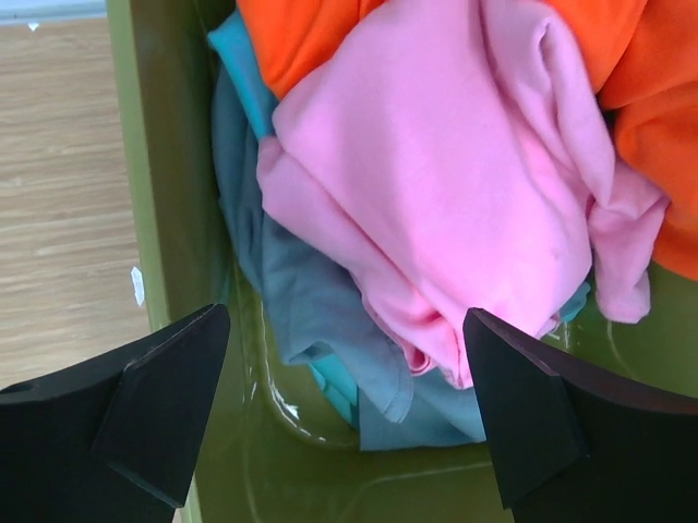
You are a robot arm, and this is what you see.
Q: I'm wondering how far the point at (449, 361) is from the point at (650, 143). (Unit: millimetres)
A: 139 millimetres
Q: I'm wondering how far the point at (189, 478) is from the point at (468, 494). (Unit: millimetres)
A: 204 millimetres
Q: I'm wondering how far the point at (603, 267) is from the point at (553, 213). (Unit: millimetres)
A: 62 millimetres
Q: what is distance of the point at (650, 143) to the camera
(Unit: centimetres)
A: 19.1 centimetres
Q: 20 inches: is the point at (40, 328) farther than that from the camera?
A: nope
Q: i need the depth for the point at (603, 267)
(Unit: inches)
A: 9.7 inches
